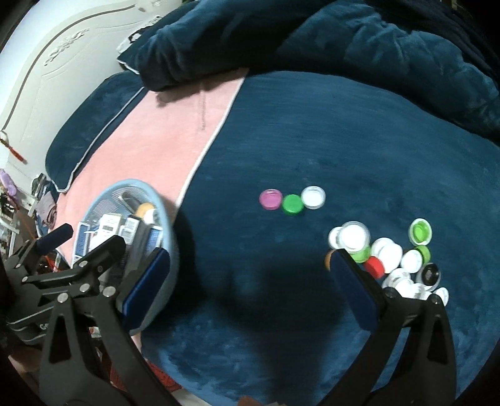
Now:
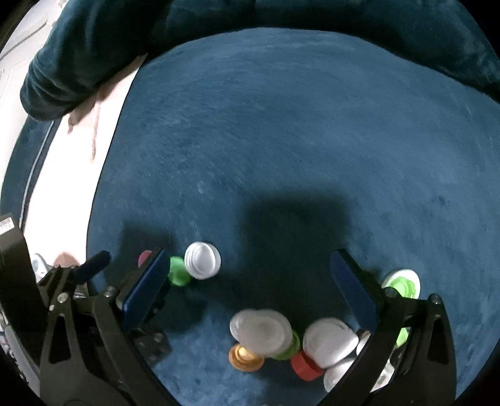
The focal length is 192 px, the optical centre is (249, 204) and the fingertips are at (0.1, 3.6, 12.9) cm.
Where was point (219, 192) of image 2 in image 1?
[323, 165]
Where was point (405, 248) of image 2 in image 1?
[421, 211]
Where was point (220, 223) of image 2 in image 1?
[324, 181]
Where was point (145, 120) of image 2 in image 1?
[261, 116]
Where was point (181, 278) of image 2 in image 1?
[295, 208]
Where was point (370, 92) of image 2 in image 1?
[409, 134]
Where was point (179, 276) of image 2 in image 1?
[294, 206]
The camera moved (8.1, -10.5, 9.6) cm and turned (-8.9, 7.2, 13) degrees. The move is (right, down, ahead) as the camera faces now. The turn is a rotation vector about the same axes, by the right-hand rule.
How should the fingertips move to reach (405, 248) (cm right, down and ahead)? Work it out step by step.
Same point in image 1: (421, 211)
Lens distortion: too large to triangulate
Depth ≈ 11.2 cm
Right of the camera ≈ 12.5 cm
Down from the camera ≈ 3.5 cm
From the fingertips = (right, down, depth) - fingertips = (12.5, 3.5, 11.2) - (0.1, 3.6, 12.9) = (12.4, -0.1, -1.7) cm
Would closing now pinch that exact spot? no
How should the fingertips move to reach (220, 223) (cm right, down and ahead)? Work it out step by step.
Same point in image 1: (324, 181)
Lens distortion: small
With the camera's turn undone = (324, 181) rotated by (8.9, -7.2, -13) degrees = (289, 138)
Disparity in y = 138 - 223 = -85 px
Pixels from centre = 138 - 204 = -66 px
Depth = (focal length * move down - pixels from centre * move ahead) / disparity = (192 * (-10.5) - (-66) * 9.6) / (-85) = (-2016 - (-633.6)) / (-85) = -1382.4 / (-85) = 16.3 cm
Right of the camera = (x - centre x) * depth / focal length = (220 - 249) * 16.3 / 192 = -2.5 cm
Down from the camera = (y - centre y) * depth / focal length = (223 - 204) * 16.3 / 192 = 1.6 cm
From the fingertips = (right, down, depth) - fingertips = (-2.5, 1.6, 16.3) - (0.1, 3.6, 12.9) = (-2.6, -2.0, 3.4) cm
Would closing now pinch that exact spot? no
